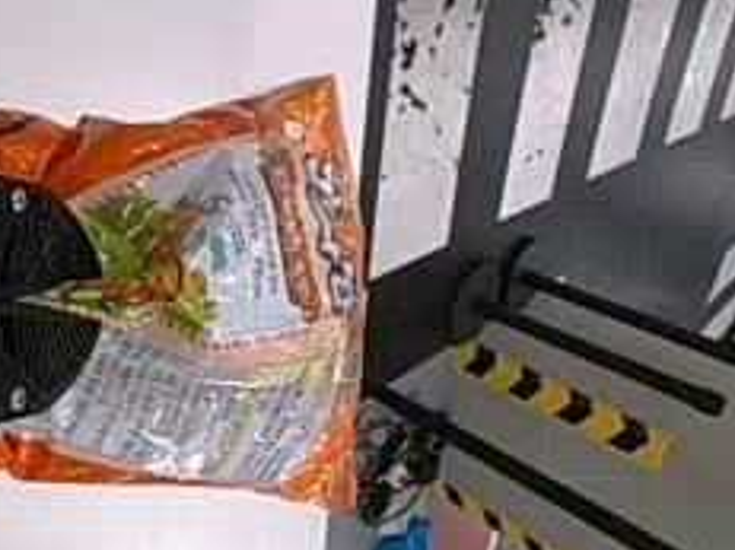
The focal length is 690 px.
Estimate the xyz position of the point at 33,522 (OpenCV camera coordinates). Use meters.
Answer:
(-0.220, 0.163, 0.432)

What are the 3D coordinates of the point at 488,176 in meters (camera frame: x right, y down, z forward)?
(0.401, -0.331, 2.376)

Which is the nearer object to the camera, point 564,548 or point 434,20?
point 434,20

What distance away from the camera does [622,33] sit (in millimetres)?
2795

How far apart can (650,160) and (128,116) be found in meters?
3.666

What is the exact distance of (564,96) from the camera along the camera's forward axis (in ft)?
8.520

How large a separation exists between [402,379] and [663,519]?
3.135ft

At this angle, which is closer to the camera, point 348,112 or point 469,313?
point 348,112

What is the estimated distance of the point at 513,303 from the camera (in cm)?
285.4

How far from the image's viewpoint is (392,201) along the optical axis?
197.9 cm

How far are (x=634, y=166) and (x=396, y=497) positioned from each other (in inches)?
80.96

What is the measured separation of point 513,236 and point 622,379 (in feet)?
2.149

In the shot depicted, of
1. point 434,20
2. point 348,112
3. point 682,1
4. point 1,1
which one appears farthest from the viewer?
point 682,1

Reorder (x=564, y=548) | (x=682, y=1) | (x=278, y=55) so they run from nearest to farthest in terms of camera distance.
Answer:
(x=278, y=55) → (x=564, y=548) → (x=682, y=1)

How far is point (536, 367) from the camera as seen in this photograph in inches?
101.70

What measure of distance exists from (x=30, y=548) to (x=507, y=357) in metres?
2.246

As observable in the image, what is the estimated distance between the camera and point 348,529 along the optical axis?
251.4 centimetres

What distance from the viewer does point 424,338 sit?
96.02 inches

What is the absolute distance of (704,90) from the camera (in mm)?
3929

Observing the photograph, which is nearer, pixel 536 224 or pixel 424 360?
pixel 424 360

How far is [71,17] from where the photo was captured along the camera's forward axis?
0.342 meters

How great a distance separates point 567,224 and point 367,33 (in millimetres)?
2742

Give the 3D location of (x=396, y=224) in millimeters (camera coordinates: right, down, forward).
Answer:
(78, -147, 2031)
